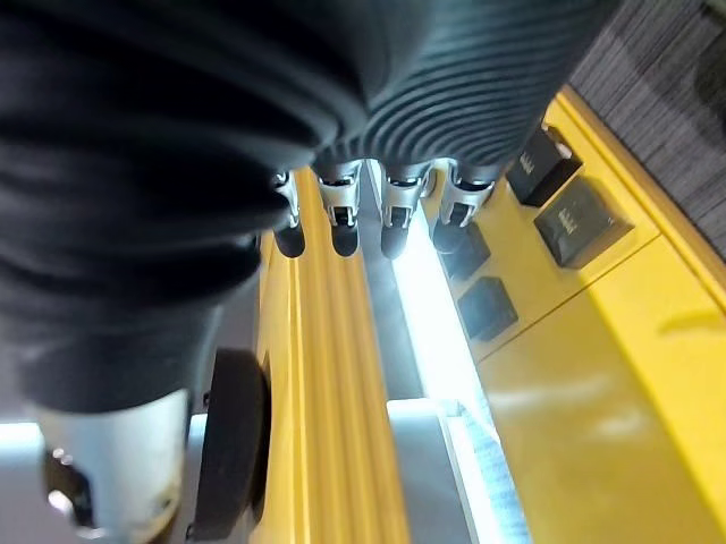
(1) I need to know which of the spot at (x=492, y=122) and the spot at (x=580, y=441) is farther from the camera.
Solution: The spot at (x=580, y=441), it's more distant.
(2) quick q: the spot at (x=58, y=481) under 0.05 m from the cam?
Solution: No.
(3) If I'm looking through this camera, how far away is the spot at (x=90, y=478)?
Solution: 0.097 m from the camera.
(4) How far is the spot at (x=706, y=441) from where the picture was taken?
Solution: The camera is 0.423 m from the spot at (x=706, y=441).
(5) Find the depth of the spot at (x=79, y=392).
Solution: The depth is 0.078 m.
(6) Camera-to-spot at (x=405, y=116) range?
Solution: The camera is 0.081 m from the spot at (x=405, y=116).
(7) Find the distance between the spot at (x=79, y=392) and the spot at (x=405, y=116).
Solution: Close to 0.095 m.
